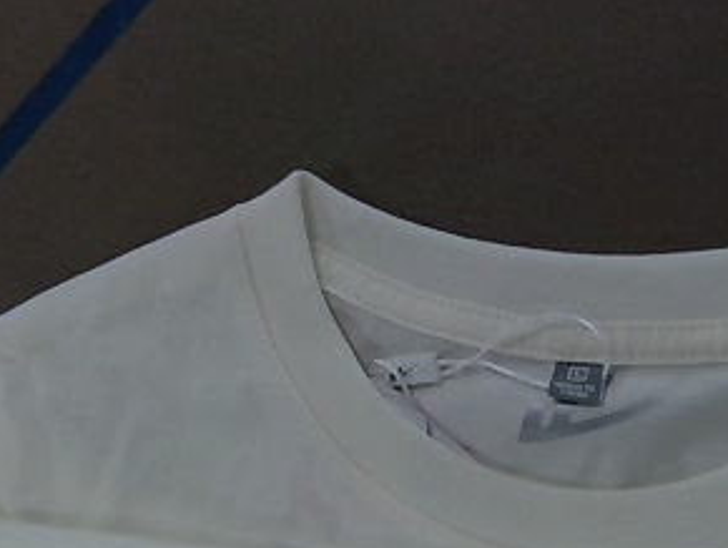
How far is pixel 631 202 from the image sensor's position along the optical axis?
0.298 metres

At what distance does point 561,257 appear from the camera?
1.002ft

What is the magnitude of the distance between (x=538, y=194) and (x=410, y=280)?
0.140 ft

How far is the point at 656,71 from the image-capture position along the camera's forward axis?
29.6 cm

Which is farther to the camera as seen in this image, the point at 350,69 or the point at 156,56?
the point at 156,56

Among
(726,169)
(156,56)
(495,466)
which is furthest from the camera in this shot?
(156,56)

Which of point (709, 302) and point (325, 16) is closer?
point (709, 302)

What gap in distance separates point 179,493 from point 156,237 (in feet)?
0.250

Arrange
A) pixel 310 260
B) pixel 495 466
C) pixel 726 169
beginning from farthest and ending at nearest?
pixel 310 260 → pixel 495 466 → pixel 726 169

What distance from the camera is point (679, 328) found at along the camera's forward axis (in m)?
0.293

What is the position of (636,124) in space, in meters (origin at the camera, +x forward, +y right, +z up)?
(0.298, 0.070, 0.039)

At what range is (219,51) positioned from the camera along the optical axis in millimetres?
345

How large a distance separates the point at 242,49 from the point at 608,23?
106 mm

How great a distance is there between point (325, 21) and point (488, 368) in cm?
10.7

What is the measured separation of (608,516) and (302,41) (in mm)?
157

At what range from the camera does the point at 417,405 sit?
1.049ft

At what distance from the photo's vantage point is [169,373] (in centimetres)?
34.9

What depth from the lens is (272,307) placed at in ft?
1.104

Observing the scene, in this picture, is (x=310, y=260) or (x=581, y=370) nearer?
(x=581, y=370)

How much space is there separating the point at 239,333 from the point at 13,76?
0.109 meters

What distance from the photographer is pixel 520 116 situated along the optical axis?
310 mm

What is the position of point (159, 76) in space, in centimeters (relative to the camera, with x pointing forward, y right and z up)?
(35.3, -5.9, 5.7)

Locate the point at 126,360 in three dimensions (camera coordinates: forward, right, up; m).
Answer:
(0.355, -0.070, -0.026)
